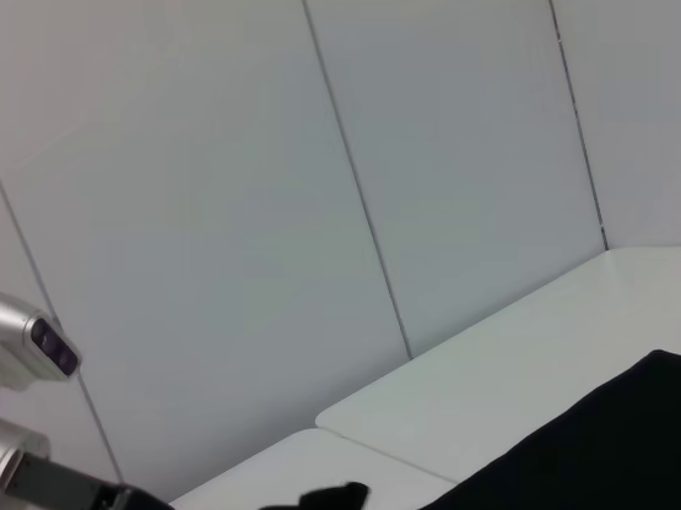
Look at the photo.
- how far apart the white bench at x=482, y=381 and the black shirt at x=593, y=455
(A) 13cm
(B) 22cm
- (B) 22cm
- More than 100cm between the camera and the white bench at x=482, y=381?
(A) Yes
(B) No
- (B) No
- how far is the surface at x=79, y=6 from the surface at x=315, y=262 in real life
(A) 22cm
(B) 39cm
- (B) 39cm
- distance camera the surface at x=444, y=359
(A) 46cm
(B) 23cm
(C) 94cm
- (C) 94cm
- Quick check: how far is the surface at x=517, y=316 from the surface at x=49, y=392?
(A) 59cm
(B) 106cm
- (A) 59cm
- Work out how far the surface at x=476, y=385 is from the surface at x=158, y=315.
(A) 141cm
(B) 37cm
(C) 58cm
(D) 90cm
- (B) 37cm
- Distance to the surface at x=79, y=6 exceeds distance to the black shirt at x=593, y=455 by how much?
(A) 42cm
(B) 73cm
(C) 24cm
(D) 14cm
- (D) 14cm
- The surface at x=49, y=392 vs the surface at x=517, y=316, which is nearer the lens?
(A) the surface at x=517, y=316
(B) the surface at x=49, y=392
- (B) the surface at x=49, y=392
